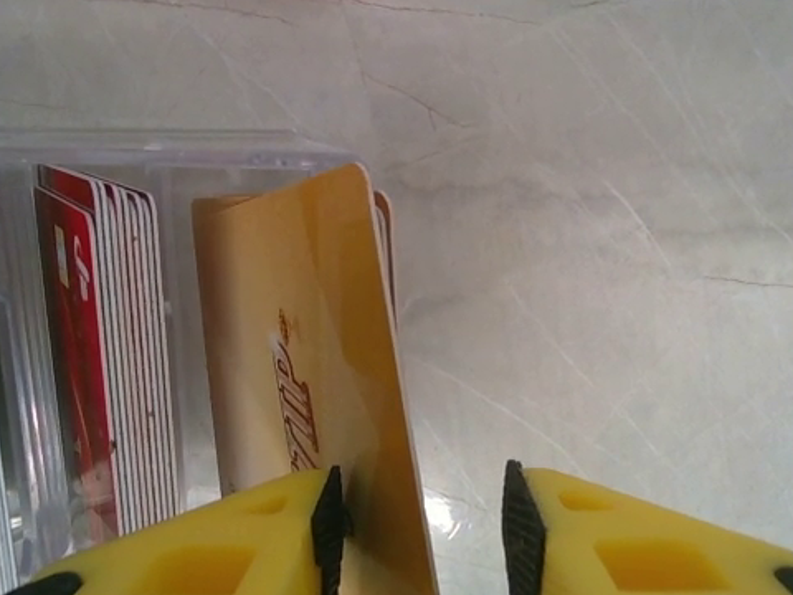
Q1. Find the left/right offset of the orange card at (298,341) relative to the tips of the gripper. [cm]
A1. 2.1cm left

Q2. Give the vertical distance between the gripper's pointing direction and the orange card at (298,341) in the hand-mounted camera view. [cm]
A2. 1.3cm up

Q3. Question for the scene: gripper goes 4cm ahead in its facing direction — is the orange card at (298,341) still beyond it? Answer yes or no.
A3. No

